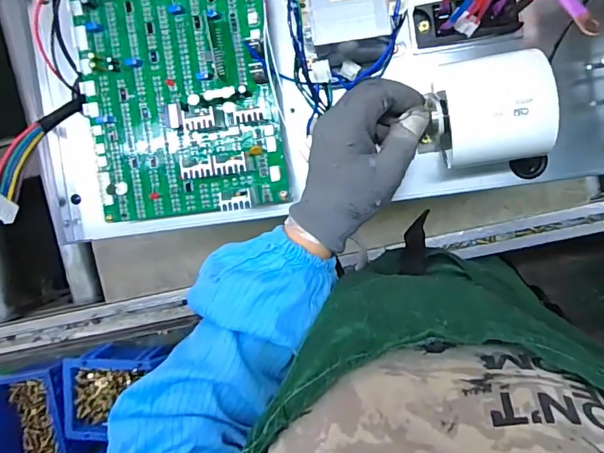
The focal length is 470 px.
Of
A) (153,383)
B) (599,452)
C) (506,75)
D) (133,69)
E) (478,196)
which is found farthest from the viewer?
(478,196)

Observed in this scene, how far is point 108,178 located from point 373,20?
0.839ft

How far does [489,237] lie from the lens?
62.8 centimetres

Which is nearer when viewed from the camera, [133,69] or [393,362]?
[393,362]

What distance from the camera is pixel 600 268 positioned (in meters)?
1.272

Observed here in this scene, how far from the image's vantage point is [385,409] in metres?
0.237

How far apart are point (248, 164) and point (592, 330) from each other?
1.269 metres

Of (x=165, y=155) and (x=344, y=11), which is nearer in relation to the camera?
(x=344, y=11)

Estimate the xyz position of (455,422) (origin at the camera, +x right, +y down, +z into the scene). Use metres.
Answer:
(0.073, 0.092, 0.228)

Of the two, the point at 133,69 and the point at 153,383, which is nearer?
the point at 153,383

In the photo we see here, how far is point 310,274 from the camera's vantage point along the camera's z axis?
1.154ft

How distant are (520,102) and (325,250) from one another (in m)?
0.174

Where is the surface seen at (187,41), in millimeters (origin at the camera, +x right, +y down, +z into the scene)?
(-94, -154, 384)

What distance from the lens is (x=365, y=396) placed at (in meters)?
0.242

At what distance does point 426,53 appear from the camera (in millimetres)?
382

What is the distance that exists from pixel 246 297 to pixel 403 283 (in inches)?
4.55

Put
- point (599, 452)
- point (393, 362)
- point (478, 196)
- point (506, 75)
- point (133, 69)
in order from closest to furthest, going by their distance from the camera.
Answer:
point (599, 452), point (393, 362), point (506, 75), point (133, 69), point (478, 196)

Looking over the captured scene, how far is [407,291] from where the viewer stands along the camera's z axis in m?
0.338

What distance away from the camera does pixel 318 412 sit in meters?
0.243

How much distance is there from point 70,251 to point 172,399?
1.508ft

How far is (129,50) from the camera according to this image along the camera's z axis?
394 millimetres

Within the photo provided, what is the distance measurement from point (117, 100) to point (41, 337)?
48.2 cm

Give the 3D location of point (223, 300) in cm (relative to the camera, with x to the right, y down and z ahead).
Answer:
(-5.5, 5.1, 34.7)
